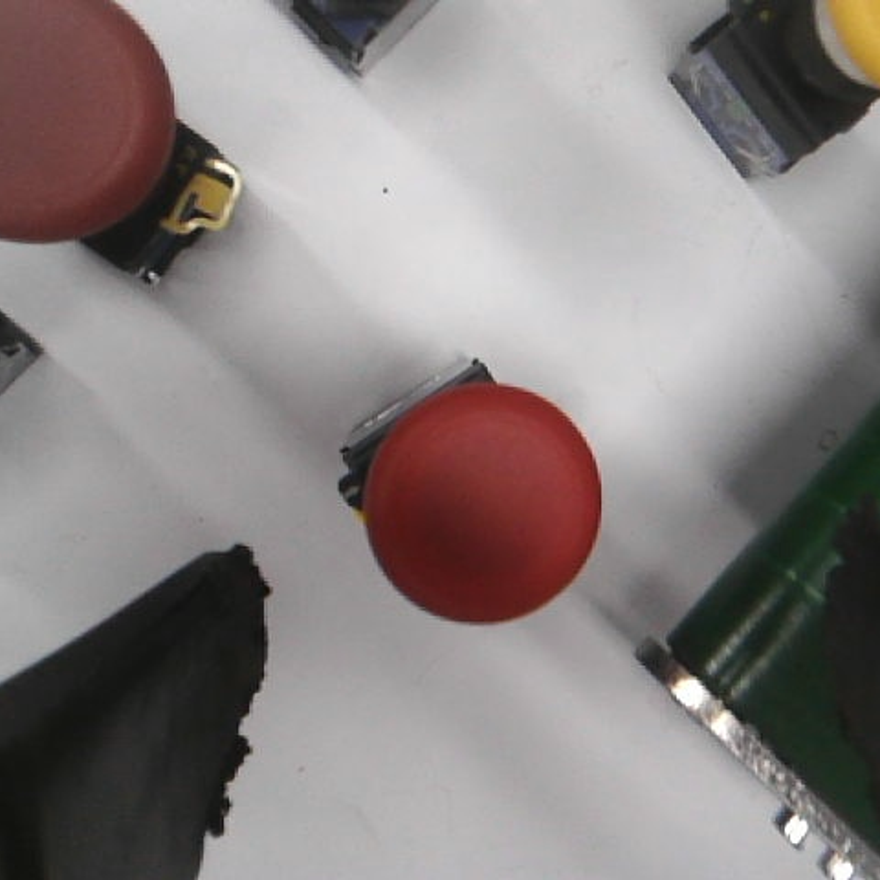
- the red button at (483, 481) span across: 3.8 centimeters
